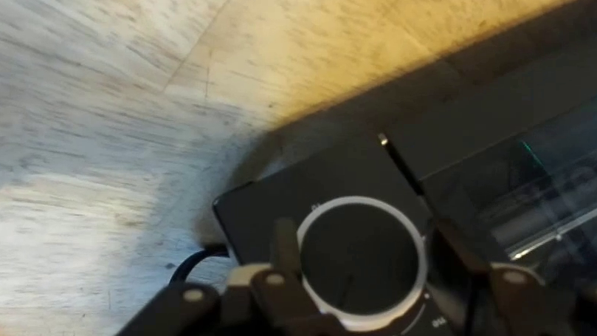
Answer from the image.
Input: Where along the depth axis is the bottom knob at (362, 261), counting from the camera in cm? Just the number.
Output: 17.7
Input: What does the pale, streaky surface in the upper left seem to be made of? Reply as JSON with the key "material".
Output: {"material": "wood"}
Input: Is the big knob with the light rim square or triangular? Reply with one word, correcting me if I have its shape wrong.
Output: Round
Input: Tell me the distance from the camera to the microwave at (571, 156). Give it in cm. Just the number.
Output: 22.7
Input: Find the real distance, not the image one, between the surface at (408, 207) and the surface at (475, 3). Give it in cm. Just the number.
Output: 9.3
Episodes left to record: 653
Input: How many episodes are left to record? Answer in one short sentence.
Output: There are 653 episodes left to record.
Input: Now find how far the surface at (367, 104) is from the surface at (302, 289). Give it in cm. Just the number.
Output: 14.7
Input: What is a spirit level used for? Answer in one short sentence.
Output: A spirit level is used to check whether a surface is level or upright.
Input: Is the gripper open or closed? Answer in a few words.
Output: At least partly open
